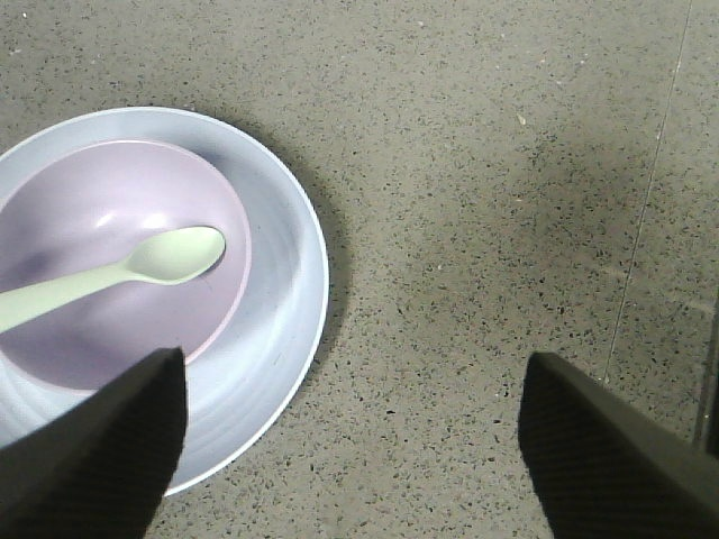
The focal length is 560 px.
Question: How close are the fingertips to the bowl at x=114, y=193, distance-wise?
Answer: Roughly 26.6 cm.

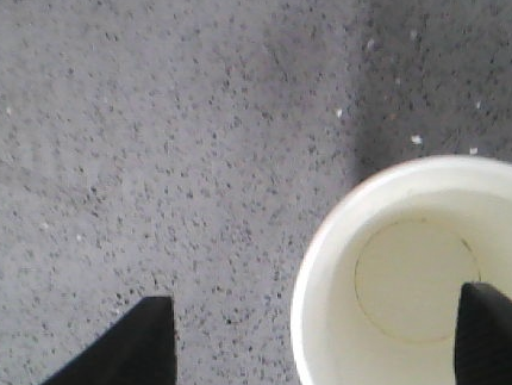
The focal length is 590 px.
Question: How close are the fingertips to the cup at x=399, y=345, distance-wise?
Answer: Roughly 15.8 cm.

